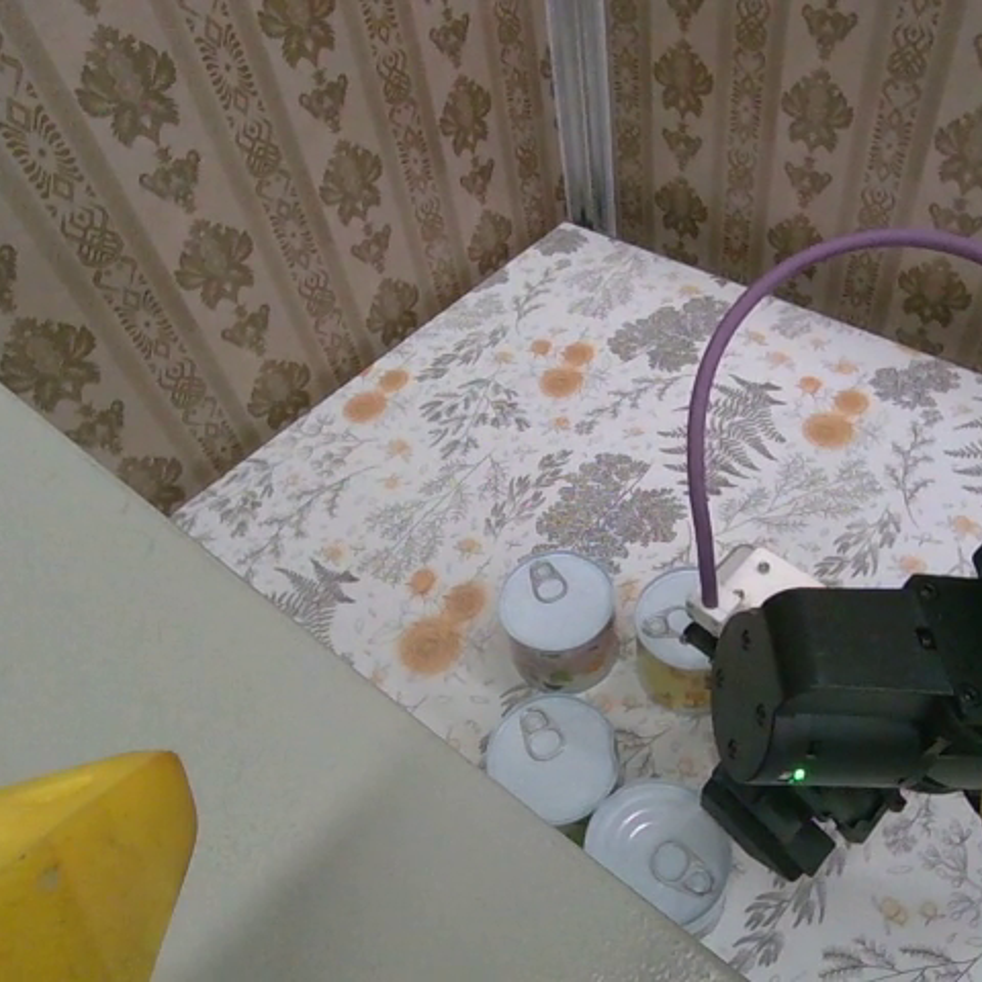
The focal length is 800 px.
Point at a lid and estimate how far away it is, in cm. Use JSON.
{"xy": [553, 755], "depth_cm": 44.1}
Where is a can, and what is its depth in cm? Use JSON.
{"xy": [557, 598], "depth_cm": 50.8}
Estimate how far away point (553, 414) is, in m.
0.705
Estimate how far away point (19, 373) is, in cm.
54.5
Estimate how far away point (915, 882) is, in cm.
43.7
